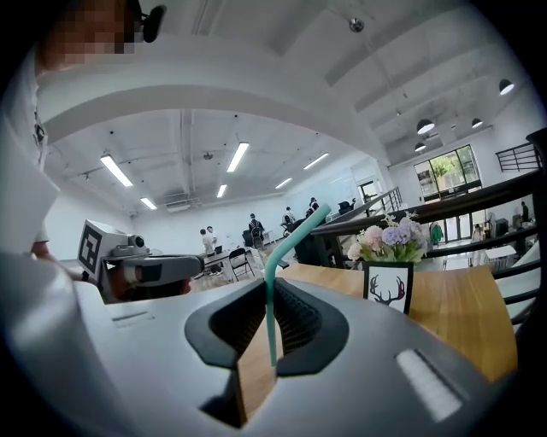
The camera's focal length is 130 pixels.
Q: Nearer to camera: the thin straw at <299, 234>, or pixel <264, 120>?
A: That's the thin straw at <299, 234>.
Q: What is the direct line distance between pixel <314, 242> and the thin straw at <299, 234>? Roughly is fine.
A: approx 1.1 meters
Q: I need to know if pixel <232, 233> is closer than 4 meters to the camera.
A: No
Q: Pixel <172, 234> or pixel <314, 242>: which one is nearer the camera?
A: The closer one is pixel <314, 242>.
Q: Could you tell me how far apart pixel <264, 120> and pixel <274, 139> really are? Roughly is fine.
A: 0.9 meters or so.
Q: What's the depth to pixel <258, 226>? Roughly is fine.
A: Looks like 5.0 meters.
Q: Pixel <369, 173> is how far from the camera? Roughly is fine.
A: Roughly 4.1 meters from the viewpoint.
